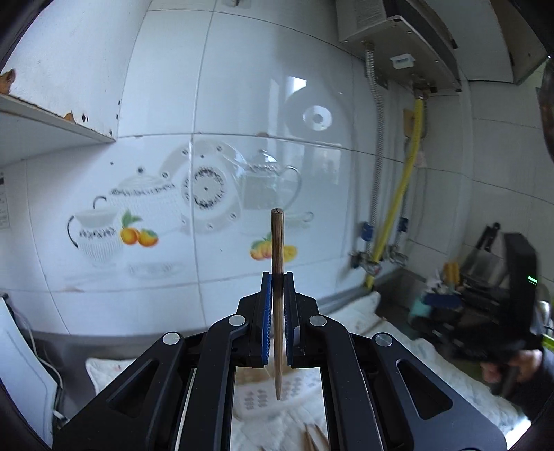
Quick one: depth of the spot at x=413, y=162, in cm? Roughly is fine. 41 centimeters
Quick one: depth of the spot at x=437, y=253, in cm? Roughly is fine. 54 centimeters
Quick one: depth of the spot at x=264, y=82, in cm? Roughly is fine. 31 centimeters
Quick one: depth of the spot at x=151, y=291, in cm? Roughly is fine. 31 centimeters
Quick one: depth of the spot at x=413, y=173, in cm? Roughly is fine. 57 centimeters
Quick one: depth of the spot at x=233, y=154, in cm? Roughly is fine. 32 centimeters
